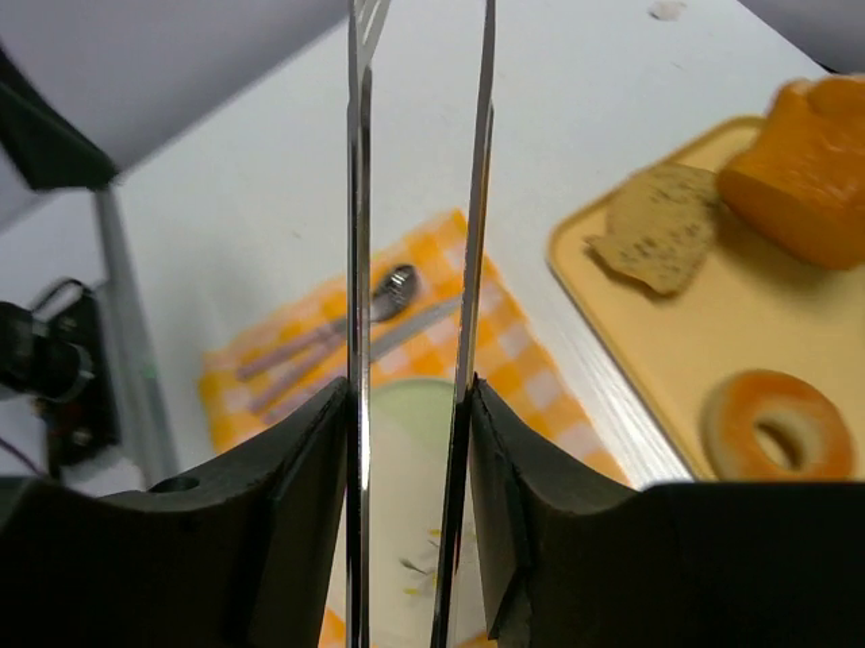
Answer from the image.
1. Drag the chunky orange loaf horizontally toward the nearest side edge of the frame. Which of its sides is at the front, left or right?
right
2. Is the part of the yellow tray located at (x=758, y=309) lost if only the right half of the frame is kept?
no
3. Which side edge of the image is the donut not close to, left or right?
left
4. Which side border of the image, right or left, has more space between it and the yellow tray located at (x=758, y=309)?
left
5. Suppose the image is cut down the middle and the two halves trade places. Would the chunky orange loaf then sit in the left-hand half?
yes
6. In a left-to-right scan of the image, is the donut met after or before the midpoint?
after
